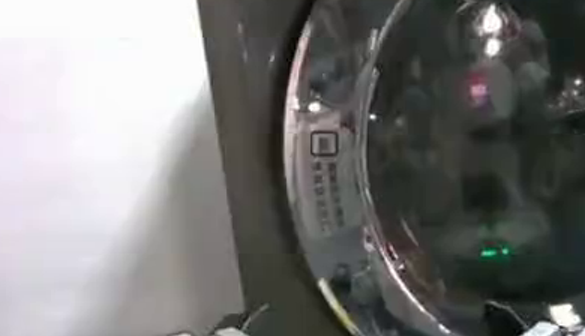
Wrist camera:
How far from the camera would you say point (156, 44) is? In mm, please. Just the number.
1347
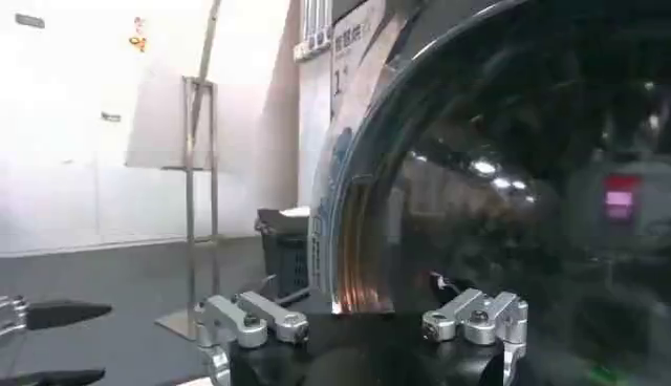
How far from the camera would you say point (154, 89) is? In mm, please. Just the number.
1269
